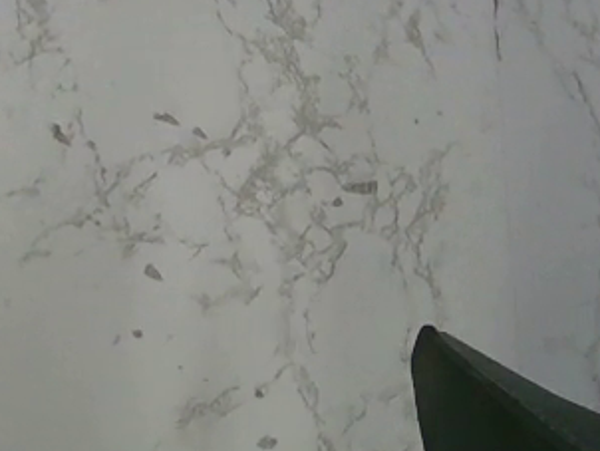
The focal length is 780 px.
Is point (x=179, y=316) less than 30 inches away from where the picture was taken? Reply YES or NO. YES
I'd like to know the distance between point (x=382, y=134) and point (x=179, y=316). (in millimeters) 188 millimeters
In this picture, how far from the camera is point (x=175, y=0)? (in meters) 0.46 meters
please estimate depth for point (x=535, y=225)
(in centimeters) 54 centimeters
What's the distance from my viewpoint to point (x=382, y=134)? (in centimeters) 50 centimeters
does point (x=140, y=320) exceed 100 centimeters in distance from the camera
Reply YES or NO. NO
